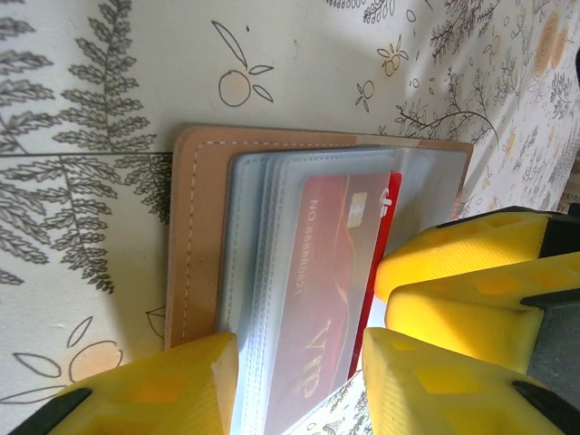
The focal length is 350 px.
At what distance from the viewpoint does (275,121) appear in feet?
0.297

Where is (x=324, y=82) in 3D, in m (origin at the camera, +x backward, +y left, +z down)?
(-0.099, -0.009, -0.038)

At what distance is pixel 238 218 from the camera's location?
80mm

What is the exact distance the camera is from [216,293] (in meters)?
0.086

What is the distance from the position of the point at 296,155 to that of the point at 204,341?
49mm

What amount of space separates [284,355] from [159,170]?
0.065m

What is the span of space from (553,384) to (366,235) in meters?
0.061

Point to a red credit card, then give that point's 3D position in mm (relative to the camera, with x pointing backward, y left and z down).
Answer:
[326, 272], at (-106, -10, 16)

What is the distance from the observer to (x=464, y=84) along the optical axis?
0.164 m

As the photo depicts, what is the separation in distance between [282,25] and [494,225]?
108 millimetres

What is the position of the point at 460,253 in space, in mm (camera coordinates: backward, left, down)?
(-128, -61, 13)

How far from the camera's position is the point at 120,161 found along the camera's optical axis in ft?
0.218

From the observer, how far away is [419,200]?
0.486ft

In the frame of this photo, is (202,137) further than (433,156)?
No

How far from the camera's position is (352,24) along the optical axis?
0.325 ft

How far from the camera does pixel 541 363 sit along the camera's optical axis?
0.081 metres

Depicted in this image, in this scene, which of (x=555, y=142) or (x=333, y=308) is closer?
(x=333, y=308)
